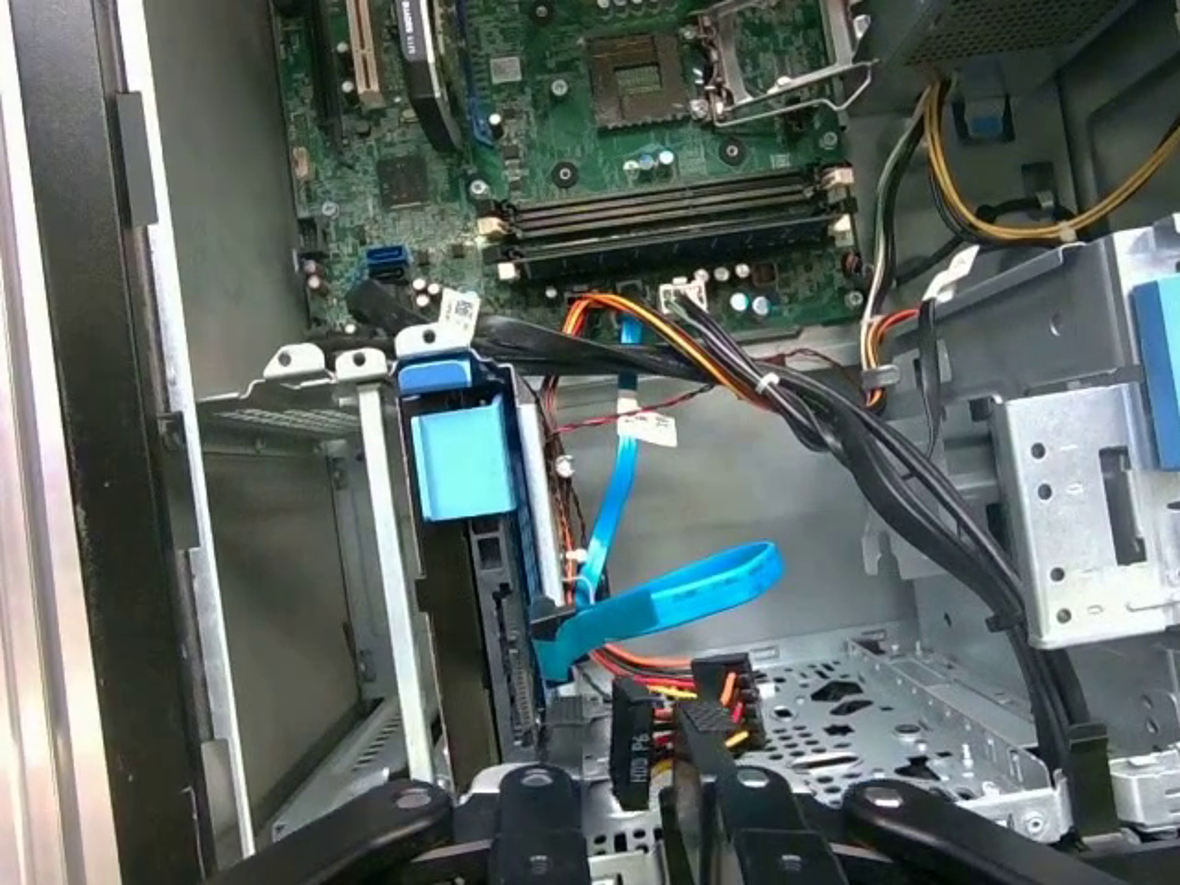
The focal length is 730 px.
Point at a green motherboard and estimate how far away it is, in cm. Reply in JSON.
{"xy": [576, 100], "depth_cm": 32.8}
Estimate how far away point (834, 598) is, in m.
0.341
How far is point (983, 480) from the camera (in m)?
0.327
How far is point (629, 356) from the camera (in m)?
0.266
